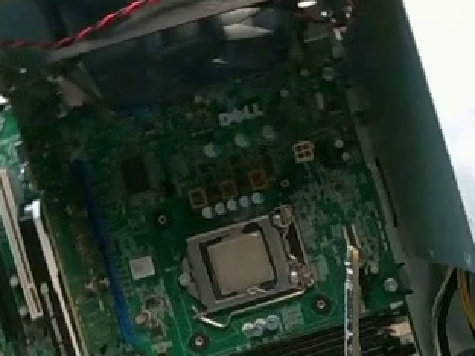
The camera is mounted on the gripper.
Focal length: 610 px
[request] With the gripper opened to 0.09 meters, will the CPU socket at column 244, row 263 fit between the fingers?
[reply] Yes
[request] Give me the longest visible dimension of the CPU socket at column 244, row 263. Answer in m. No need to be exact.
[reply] 0.07
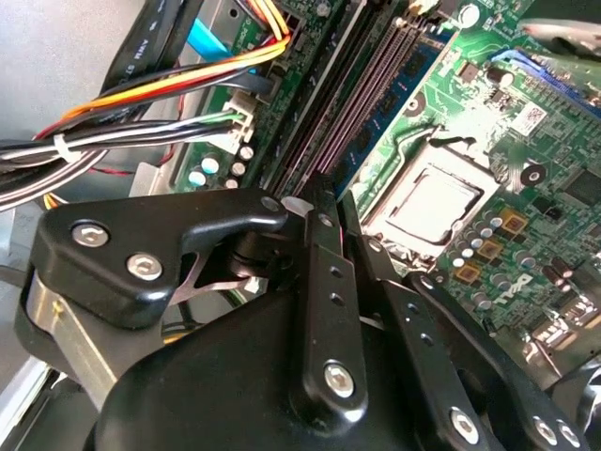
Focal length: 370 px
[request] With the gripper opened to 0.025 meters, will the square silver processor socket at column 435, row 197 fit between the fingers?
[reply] No
